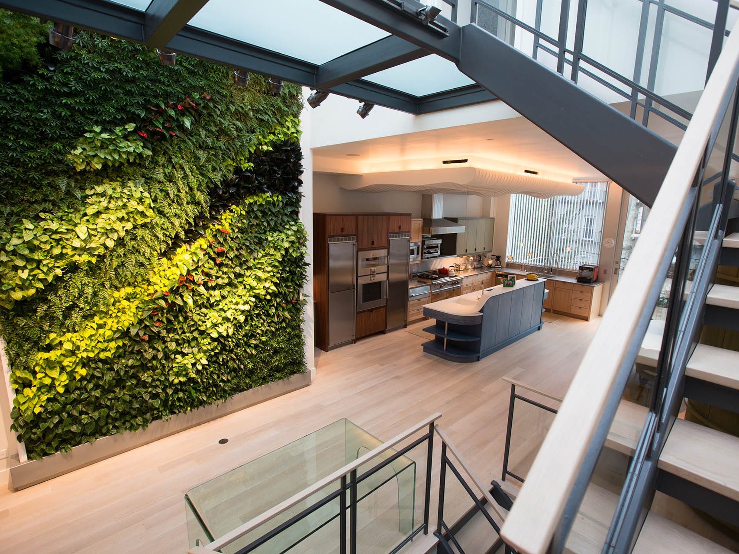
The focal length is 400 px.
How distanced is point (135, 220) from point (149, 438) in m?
2.12

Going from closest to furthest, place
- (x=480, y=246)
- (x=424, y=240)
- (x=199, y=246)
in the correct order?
(x=199, y=246), (x=424, y=240), (x=480, y=246)

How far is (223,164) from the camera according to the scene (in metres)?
4.00

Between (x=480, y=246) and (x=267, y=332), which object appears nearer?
(x=267, y=332)

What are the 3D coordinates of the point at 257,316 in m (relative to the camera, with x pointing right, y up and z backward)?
(-1.25, -0.44, -4.53)

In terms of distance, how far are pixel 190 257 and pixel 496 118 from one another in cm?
297

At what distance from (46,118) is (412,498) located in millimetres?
3823

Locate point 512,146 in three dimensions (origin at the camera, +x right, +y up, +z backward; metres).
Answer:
(1.58, 1.44, -4.37)

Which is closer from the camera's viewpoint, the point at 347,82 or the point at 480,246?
the point at 347,82

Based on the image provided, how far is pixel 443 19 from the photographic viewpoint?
2.10m

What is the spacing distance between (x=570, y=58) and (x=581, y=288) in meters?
6.78

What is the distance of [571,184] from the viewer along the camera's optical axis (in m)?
7.12

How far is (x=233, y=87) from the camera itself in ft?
13.0

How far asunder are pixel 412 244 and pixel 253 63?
18.8 ft

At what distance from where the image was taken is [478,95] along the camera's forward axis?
307 centimetres

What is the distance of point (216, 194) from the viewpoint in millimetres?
4025

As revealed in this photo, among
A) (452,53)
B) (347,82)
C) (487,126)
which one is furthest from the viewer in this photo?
(487,126)

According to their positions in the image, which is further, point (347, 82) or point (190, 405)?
point (190, 405)

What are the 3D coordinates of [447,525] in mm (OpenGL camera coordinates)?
(599, -1888, -3026)

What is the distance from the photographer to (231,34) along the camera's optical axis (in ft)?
7.75

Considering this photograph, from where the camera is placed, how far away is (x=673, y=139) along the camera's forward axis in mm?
4485

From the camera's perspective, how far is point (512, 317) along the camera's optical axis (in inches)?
272

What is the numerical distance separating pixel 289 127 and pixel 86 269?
2.38 meters
